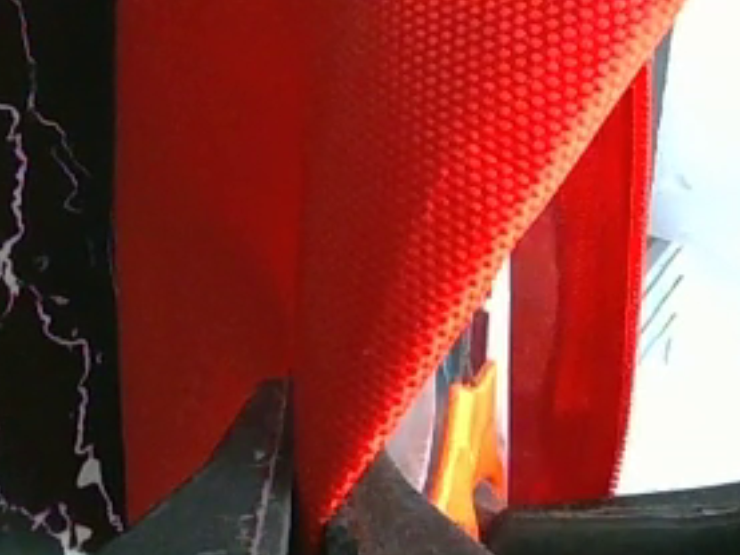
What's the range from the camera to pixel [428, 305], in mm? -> Close to 94 mm.
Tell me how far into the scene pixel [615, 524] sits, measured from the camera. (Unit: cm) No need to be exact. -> 18 cm from the camera.
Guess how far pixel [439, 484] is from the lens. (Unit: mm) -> 149 mm from the camera.
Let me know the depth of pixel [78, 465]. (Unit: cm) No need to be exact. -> Estimated at 23 cm.
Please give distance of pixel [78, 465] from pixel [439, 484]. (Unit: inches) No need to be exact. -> Around 4 in.
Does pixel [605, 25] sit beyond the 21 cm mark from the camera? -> No
